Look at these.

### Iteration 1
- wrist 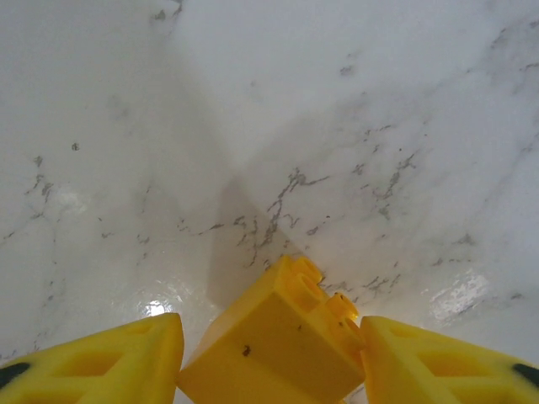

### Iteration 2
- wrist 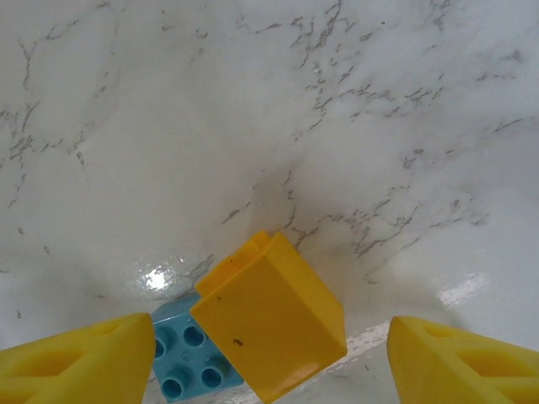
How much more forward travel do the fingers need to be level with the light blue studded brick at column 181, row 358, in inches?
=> 0.5 inches.
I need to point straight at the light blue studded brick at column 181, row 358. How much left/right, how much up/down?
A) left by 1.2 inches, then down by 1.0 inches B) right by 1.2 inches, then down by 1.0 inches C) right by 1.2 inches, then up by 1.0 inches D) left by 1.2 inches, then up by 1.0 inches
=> A) left by 1.2 inches, then down by 1.0 inches
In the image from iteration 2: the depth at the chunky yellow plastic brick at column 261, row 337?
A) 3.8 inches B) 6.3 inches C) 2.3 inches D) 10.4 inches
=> A) 3.8 inches
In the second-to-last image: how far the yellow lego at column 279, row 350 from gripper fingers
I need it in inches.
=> 0.5 inches.
